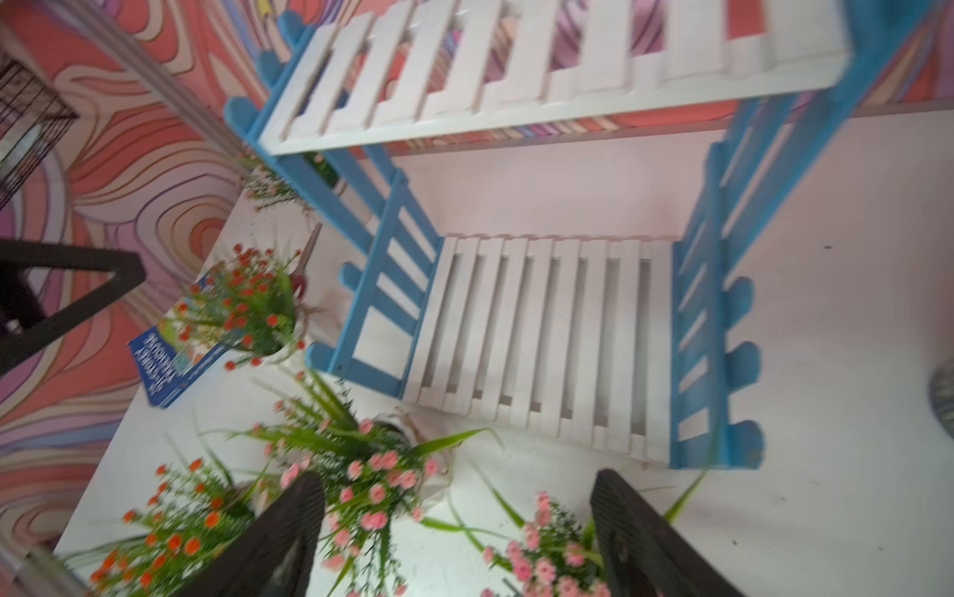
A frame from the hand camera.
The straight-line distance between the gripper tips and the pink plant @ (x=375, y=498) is 1.0 in.
